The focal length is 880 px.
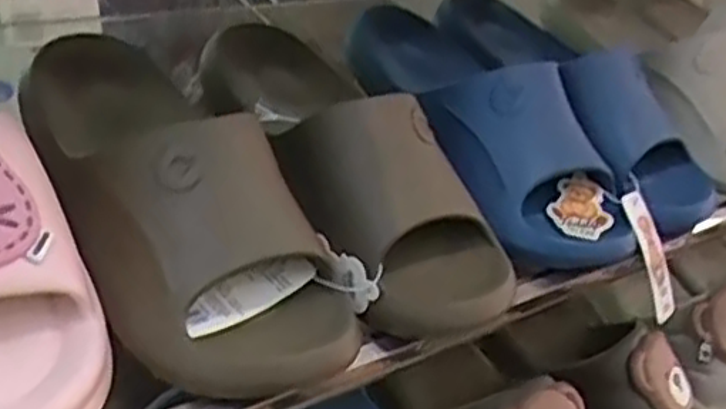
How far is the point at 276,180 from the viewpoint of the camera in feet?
1.45

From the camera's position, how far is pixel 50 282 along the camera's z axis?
0.37 meters

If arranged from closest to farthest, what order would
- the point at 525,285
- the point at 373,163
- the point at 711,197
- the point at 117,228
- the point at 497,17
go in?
1. the point at 117,228
2. the point at 373,163
3. the point at 525,285
4. the point at 711,197
5. the point at 497,17

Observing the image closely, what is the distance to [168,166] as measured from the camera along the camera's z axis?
1.349 ft

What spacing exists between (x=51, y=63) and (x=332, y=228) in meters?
0.18

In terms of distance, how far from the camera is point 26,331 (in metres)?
0.37

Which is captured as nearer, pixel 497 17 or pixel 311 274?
pixel 311 274

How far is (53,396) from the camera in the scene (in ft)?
1.19

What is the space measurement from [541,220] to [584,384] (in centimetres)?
19.3

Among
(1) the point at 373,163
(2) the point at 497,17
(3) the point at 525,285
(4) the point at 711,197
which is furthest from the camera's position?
(2) the point at 497,17

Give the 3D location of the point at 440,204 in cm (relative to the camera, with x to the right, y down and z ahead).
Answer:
(4.3, 0.0, 49.0)

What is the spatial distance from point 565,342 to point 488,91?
15.17 inches

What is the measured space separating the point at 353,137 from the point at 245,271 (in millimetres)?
92

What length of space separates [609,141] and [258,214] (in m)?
0.26

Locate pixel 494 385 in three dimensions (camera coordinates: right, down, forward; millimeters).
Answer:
(108, 148, 717)

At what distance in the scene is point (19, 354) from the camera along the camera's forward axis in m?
0.36

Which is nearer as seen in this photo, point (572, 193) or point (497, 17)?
point (572, 193)

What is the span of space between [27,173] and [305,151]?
0.15 meters

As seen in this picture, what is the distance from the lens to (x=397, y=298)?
0.44 m

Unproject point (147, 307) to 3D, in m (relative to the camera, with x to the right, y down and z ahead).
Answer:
(-0.097, 0.046, 0.396)

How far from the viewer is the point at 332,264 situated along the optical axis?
1.453 ft

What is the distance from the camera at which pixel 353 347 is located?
0.41 metres

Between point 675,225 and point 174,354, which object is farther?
point 675,225
